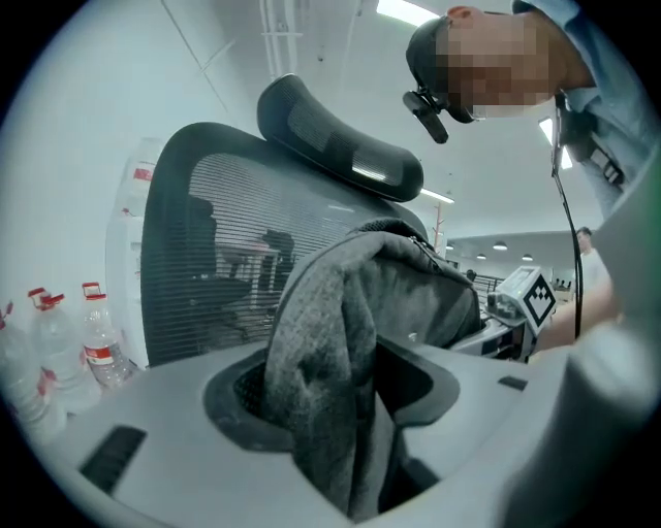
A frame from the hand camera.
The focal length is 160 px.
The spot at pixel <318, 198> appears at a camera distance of 229 mm.
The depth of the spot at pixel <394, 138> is 2797 mm.
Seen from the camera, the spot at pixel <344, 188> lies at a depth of 259 mm.
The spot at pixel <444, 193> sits 4229 mm from the camera.
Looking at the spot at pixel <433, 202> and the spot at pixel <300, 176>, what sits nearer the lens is the spot at pixel <300, 176>.
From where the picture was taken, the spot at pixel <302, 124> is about 192 mm away.
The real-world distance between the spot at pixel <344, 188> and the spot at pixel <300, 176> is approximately 83 mm.
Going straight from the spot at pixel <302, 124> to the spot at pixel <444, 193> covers 5916 mm.
